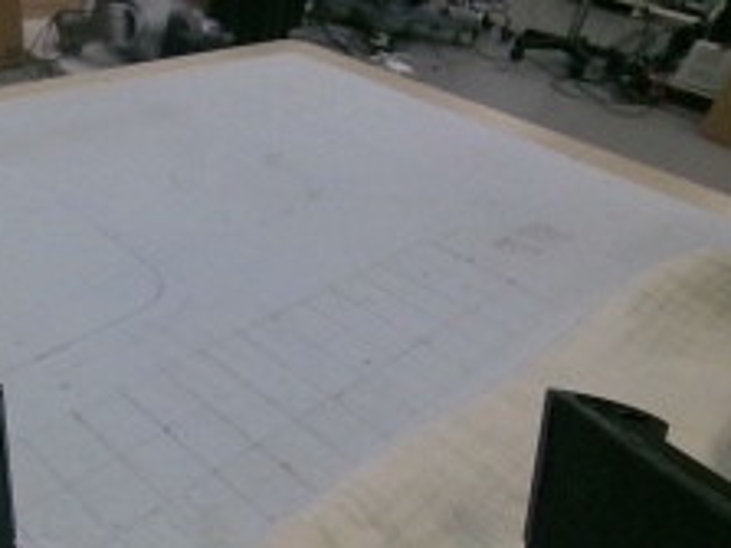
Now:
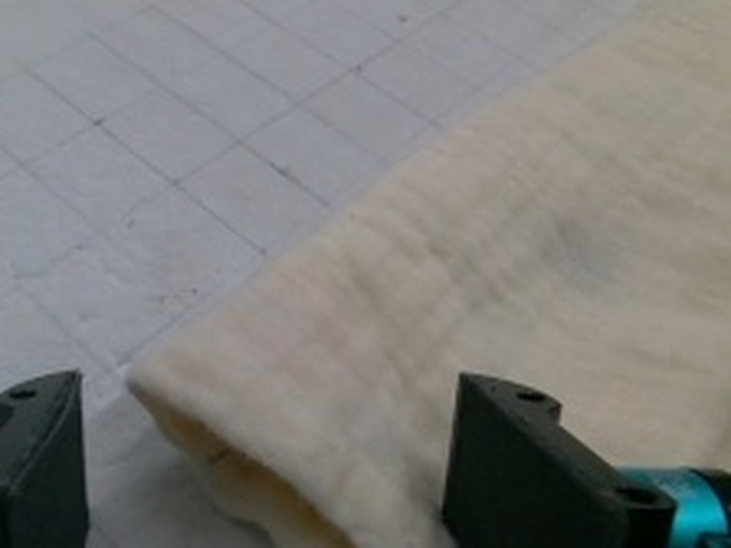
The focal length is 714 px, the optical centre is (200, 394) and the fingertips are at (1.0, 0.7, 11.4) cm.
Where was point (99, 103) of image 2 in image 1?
[168, 416]
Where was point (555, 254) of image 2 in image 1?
[452, 529]
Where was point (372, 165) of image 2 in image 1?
[343, 464]
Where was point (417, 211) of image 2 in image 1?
[363, 499]
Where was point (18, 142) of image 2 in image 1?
[115, 441]
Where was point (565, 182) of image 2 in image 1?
[459, 483]
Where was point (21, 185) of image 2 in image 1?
[117, 469]
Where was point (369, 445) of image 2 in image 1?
out of view
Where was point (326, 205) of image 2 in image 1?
[312, 489]
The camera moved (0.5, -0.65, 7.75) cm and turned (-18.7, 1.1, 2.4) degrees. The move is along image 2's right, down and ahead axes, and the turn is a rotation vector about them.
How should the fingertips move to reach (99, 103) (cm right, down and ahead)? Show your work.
Match in image 1: (168, 416)
Lens distortion: small
With the camera's turn undone = (168, 416) rotated by (18.7, -1.1, -2.4) degrees = (148, 178)
Shift in y = 178 - 103 = 75 px
Pixels from centre = 178 - 394 = -216 px
Depth = (focal length * move down - pixels from centre * move ahead) / shift = (714 * (-0.65) - (-216) * 7.75) / 75 = (-464.1 - (-1674)) / 75 = 1209.9 / 75 = 16.1 cm
Right of the camera = (x - centre x) * depth / focal length = (99 - 200) * 16.1 / 714 = -2.3 cm
Down from the camera = (y - centre y) * depth / focal length = (103 - 394) * 16.1 / 714 = -6.6 cm
Offset = (right, down, depth) - fingertips = (-2.3, -6.6, 16.1) - (1.0, 0.7, 11.4) = (-3.3, -7.3, 4.7) cm
Would closing now pinch that exact spot? no
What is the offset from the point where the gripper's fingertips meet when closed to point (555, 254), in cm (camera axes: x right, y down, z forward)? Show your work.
Match in image 1: (452, 529)
Lens distortion: small
With the camera's turn undone = (452, 529) rotated by (18.7, -1.1, -2.4) degrees = (436, 283)
Shift in x = 436 - 555 = -119 px
Pixels from centre = 436 - 200 = 236 px
Depth = (focal length * move right - pixels from centre * move ahead) / shift = (714 * 0.5 - 236 * 7.75) / (-119) = (357 - 1829) / (-119) = -1472 / (-119) = 12.4 cm
Right of the camera = (x - centre x) * depth / focal length = (555 - 200) * 12.4 / 714 = 6.2 cm
Down from the camera = (y - centre y) * depth / focal length = (254 - 394) * 12.4 / 714 = -2.4 cm
Offset = (right, down, depth) - fingertips = (6.2, -2.4, 12.4) - (1.0, 0.7, 11.4) = (5.2, -3.1, 1.0) cm
Would closing now pinch that exact spot? no
